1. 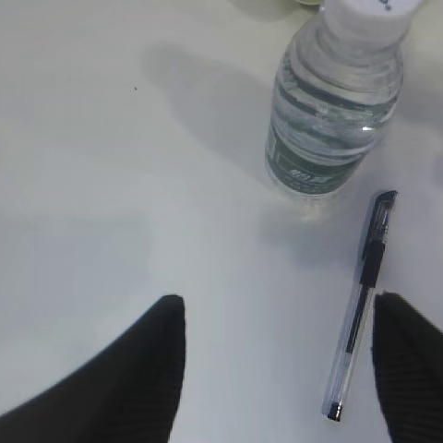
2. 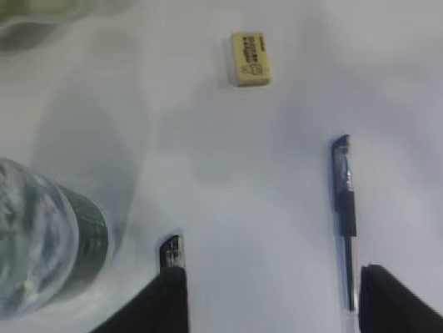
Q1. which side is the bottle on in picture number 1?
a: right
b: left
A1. a

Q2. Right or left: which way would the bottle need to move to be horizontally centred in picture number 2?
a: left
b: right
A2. b

